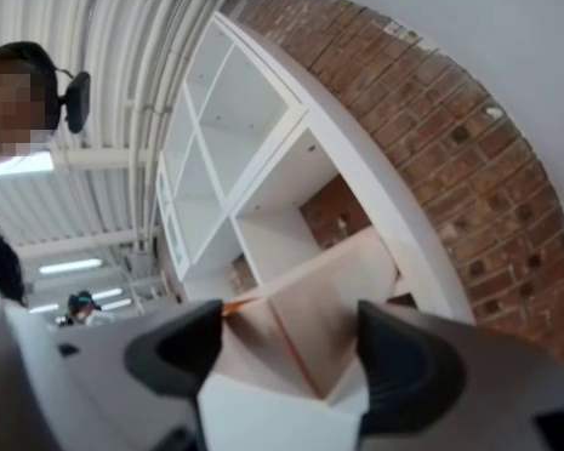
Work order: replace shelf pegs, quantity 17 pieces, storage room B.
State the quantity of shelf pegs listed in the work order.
17 pieces
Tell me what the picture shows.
A tilted wrist-camera view shows dark gripper fingers around a pale, boxy object, with white shelving and a brick wall behind it and people at the left.
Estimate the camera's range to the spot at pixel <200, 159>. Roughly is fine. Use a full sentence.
The estimated depth of the spot at pixel <200, 159> from the camera is 597 millimeters.
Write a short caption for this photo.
A gripper holds a pale pinkish object in front of a white cubby shelf.
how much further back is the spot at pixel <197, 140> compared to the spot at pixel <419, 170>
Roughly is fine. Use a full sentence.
From the camera, the spot at pixel <197, 140> is more distant than the spot at pixel <419, 170> by 155 millimeters.
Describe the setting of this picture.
It is an indoor space with a brick wall, a white ceiling with exposed pipes, and bright strip lights.
